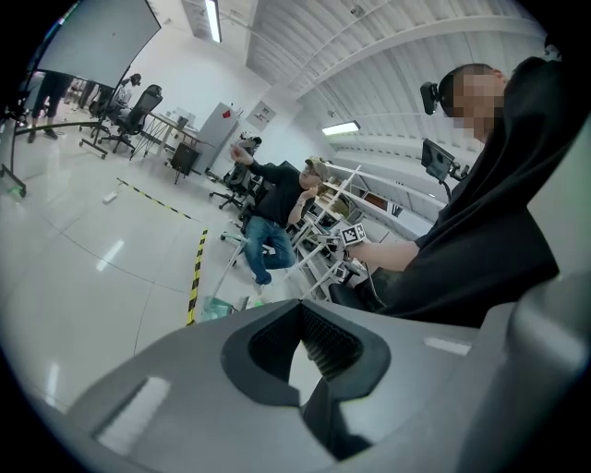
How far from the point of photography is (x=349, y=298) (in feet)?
3.715

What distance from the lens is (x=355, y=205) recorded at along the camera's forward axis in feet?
8.549

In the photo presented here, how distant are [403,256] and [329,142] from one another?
4.336m

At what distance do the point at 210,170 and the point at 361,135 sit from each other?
3.686 meters

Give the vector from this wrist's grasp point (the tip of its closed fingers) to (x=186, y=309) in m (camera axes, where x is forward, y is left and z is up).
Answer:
(0.567, 0.703, -0.427)

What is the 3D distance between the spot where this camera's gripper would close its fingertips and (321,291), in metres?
1.977

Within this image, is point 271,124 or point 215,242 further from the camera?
point 271,124

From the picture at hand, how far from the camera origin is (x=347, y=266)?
3.908 feet

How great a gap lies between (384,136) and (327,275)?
114.57 inches

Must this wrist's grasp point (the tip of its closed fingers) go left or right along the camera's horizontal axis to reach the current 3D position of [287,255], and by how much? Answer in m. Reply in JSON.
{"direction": "left", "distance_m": 0.095}

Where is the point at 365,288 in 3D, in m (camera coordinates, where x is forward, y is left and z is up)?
(1.310, -0.700, -0.572)

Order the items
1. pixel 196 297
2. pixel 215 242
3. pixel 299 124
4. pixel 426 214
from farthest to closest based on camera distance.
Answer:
pixel 299 124, pixel 426 214, pixel 215 242, pixel 196 297

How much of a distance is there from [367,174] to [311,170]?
4.977ft

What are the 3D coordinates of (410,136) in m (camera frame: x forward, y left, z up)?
(1.703, -1.930, 1.671)

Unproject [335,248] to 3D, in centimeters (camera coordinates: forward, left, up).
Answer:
(60.3, -16.8, -6.4)

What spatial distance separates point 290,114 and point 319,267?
12.060 ft

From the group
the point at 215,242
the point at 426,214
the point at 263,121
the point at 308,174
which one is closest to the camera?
the point at 308,174

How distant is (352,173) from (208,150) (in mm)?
2938

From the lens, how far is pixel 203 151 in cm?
233.3

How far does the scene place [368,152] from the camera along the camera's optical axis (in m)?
3.046

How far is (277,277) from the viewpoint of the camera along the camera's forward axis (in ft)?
5.457

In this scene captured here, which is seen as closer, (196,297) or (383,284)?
(196,297)

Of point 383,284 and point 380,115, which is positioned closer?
point 383,284

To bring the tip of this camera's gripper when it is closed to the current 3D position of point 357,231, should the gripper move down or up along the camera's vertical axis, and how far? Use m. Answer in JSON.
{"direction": "up", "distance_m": 0.062}

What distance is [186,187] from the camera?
5.945 feet

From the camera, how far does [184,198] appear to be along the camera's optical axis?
1570 millimetres

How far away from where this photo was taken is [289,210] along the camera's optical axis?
1.214 metres
